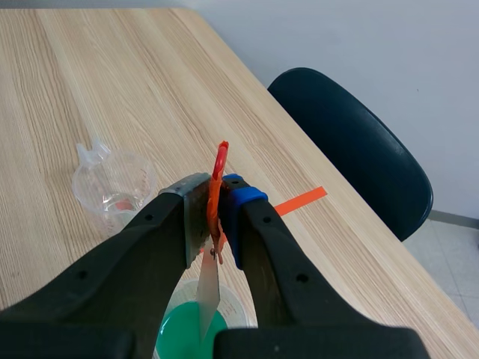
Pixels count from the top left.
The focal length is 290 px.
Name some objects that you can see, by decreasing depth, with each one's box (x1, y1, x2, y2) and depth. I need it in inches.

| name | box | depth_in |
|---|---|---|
| dark blue chair | [268, 68, 433, 241] | 22.6 |
| orange tape strip | [275, 187, 327, 216] | 19.5 |
| clear plastic measuring cup | [72, 139, 156, 237] | 17.2 |
| cup with green liquid | [156, 280, 248, 359] | 12.6 |

